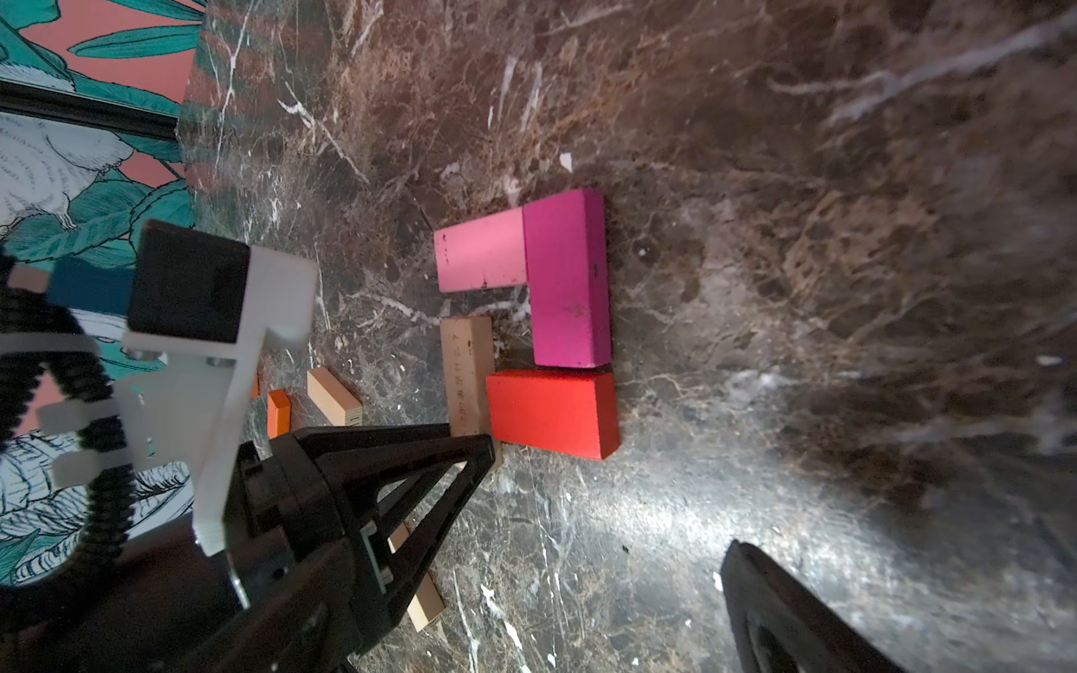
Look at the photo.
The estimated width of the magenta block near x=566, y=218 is 31 millimeters.
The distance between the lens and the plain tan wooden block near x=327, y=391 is 315 millimeters.
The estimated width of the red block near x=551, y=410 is 31 millimeters.
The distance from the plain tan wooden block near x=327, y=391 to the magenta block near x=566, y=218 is 267 millimeters.
